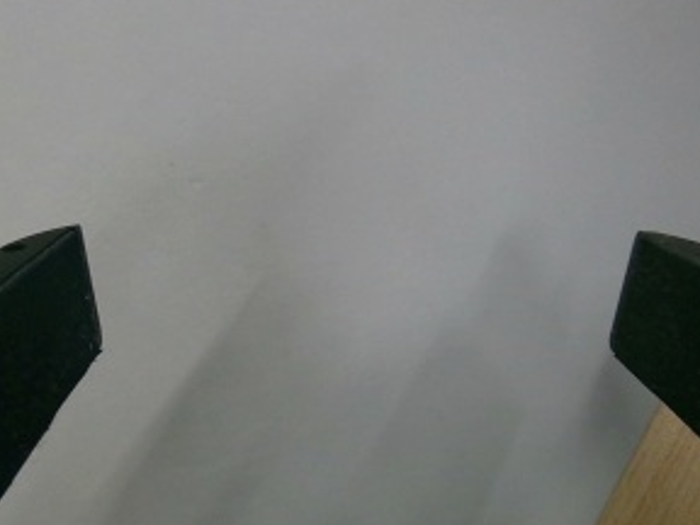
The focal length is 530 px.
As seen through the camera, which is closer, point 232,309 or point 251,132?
point 232,309

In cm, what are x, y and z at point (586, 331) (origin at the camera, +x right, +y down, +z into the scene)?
(5.5, 1.6, 12.6)

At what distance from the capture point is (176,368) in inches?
4.96

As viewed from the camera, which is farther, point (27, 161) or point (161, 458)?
point (27, 161)

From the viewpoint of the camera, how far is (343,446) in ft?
0.387

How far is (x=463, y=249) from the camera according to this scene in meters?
0.135

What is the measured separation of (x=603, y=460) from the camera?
0.115 m

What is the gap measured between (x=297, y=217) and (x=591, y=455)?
0.288 ft

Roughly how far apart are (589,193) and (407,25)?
0.248 ft

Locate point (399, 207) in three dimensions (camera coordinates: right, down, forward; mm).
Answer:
(13, -14, 140)

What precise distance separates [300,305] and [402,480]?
0.046 m

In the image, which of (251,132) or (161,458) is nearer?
(161,458)

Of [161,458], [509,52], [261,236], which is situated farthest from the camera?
[509,52]

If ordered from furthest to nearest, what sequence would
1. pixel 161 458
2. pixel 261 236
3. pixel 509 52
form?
1. pixel 509 52
2. pixel 261 236
3. pixel 161 458

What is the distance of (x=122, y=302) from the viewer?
13.3 cm

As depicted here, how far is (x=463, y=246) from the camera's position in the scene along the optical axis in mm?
135

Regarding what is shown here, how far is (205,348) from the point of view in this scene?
5.02 inches

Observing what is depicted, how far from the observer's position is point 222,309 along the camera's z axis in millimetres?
131

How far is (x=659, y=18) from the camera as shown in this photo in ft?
0.529

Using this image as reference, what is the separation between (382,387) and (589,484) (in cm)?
4.7

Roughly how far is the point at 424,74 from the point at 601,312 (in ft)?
0.270

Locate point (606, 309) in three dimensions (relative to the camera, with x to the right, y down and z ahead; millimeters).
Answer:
(60, 11, 127)

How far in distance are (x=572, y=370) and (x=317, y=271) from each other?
0.209 ft
